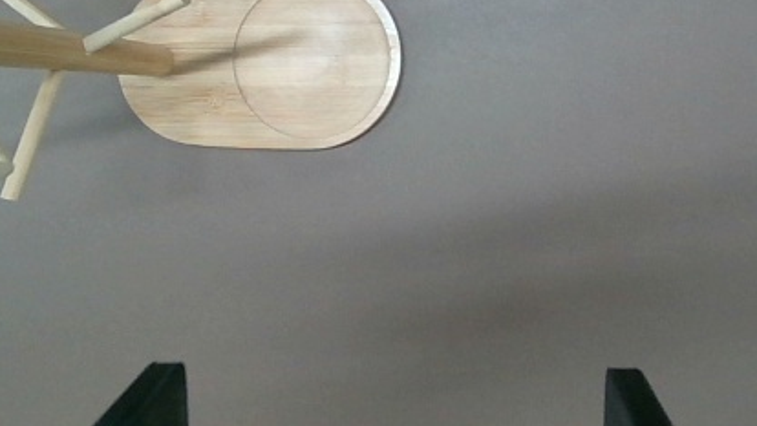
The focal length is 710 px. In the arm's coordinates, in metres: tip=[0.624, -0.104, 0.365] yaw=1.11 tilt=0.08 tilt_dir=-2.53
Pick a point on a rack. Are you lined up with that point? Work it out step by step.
Rack: pixel (267, 59)
Going straight down, the gripper lands at: (463, 168)
Error right in the picture ≈ -0.146 m
Error up in the picture ≈ 0.086 m
Picture right, in the arm's axes = (cos(yaw), sin(yaw)) = (cos(1.11), sin(1.11)) = (0.445, 0.896)
Picture up, in the arm's axes = (-sin(yaw), cos(yaw)) = (-0.896, 0.445)
Move = error right × picture right + error up × picture up = -0.146 × (0.445, 0.896) + 0.086 × (-0.896, 0.445) = (-0.142, -0.093) m
Goal = tip + move = (0.624, -0.104) + (-0.142, -0.093) = (0.482, -0.197) m
Distance to move = √((-0.142)² + (-0.093)²) = 0.170 m
Lined up (within 0.02 m)? 0.170 ≥ 0.02, so no
